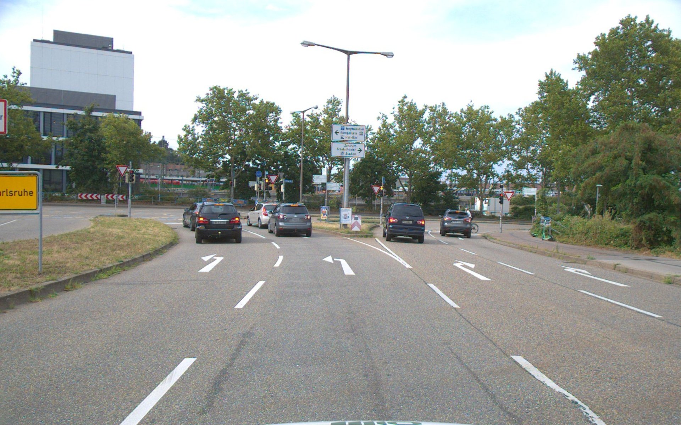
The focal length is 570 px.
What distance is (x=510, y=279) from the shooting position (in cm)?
1317

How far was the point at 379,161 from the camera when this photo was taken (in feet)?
238

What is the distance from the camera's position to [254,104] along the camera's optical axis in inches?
2508

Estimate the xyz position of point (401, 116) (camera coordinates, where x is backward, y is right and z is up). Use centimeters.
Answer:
(-7376, 713, 1137)

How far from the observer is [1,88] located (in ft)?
178

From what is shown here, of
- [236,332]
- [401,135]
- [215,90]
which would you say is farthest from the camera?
[401,135]

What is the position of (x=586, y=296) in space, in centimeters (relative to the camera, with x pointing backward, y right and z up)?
(-1094, 459, -159)

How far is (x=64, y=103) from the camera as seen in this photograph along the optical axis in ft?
258

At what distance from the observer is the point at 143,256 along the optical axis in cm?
1518

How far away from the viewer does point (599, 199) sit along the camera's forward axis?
25.7 metres

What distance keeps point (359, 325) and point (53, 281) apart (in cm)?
562

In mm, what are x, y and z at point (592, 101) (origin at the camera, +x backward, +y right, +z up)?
(-63298, 27283, 11358)

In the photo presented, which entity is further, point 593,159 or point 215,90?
point 215,90

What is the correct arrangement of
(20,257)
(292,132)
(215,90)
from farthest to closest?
1. (292,132)
2. (215,90)
3. (20,257)

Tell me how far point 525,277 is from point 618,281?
2.30 meters

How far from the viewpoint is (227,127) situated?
206 ft

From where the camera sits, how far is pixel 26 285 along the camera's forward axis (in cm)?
893

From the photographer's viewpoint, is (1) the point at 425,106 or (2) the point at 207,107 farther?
(1) the point at 425,106

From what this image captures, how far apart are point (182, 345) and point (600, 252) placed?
19.4m

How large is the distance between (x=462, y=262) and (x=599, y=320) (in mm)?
8285

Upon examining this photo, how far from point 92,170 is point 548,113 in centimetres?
4838

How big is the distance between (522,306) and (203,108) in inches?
2234

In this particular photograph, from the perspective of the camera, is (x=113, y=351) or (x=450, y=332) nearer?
(x=113, y=351)
